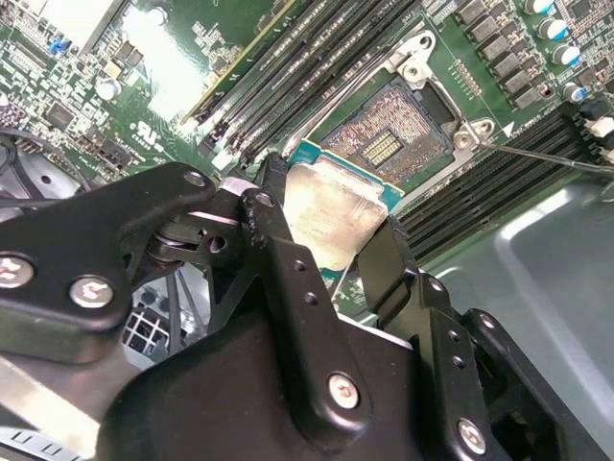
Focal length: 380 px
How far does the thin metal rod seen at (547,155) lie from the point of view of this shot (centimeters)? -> Approximately 20.2 cm
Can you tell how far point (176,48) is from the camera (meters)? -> Approximately 0.181 m
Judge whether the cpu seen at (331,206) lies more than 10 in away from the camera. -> No
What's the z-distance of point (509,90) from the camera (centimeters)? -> Approximately 18.2 cm
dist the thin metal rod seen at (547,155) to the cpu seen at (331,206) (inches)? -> Approximately 5.4 in
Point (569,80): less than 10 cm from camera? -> No
